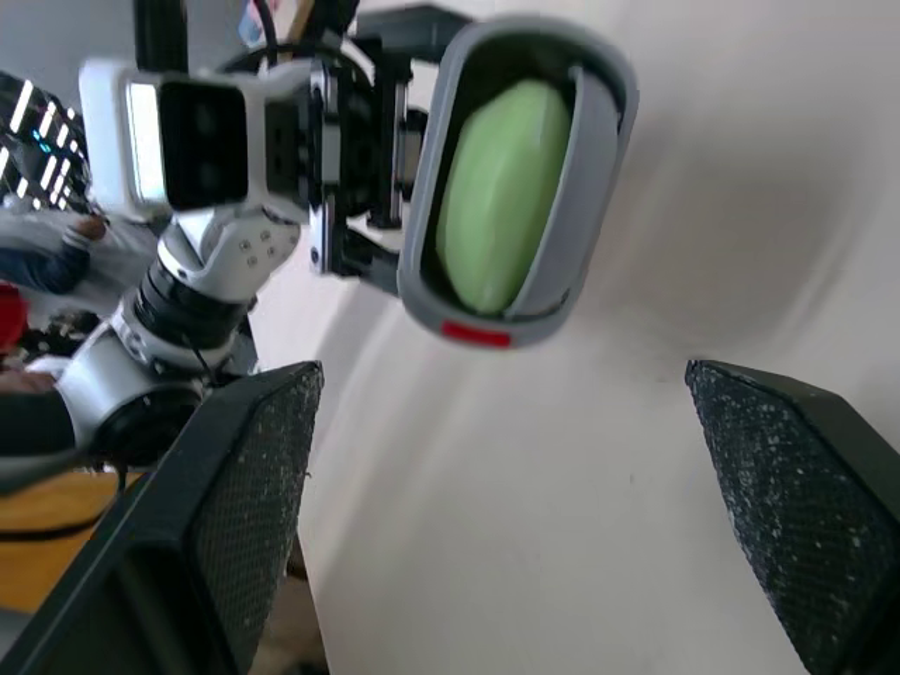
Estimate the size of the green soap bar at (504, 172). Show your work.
Physical span ≈ 4.9 cm
Endpoints: (471, 308), (528, 80)
Apparent span = sqrt((528 - 471)^2 + (308 - 80)^2) = 235 px
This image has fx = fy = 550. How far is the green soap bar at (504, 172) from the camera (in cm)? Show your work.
Depth = focal length * physical span / apparent span = 550 * 4.9 / 235 = 11.5 cm
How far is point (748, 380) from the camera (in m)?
0.083
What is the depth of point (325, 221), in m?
0.208
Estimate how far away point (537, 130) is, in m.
0.108
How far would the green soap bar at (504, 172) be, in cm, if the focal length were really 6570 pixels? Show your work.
Depth = focal length * physical span / apparent span = 6570 * 4.9 / 235 = 137.0 cm
